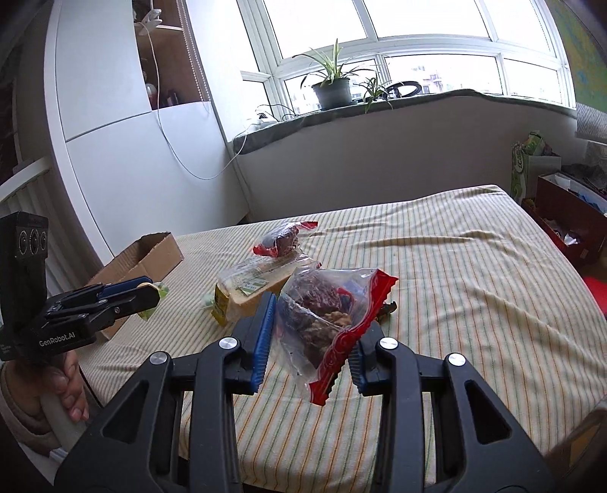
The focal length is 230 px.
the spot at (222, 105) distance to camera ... 0.836m
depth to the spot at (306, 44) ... 1.153m
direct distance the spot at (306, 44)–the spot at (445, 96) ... 1.113m
